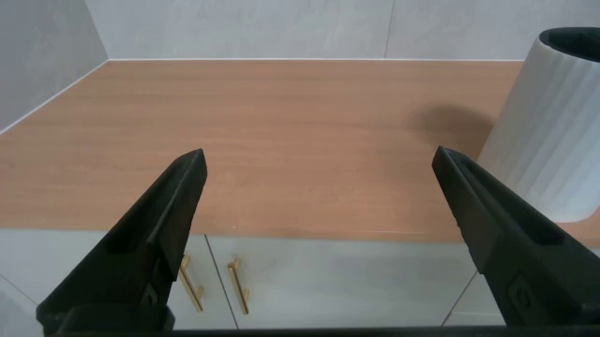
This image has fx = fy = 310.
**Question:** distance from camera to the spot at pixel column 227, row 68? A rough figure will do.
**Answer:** 776 millimetres.

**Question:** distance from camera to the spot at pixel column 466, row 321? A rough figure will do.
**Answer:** 551 millimetres.

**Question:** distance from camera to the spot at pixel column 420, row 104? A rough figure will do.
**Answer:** 614 millimetres.

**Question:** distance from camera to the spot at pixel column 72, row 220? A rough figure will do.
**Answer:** 399 millimetres.

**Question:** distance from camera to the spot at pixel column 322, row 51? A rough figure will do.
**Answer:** 806 millimetres.

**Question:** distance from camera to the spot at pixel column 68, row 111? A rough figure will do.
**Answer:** 622 millimetres.

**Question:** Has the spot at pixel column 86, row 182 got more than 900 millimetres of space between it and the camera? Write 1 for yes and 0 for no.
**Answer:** 0

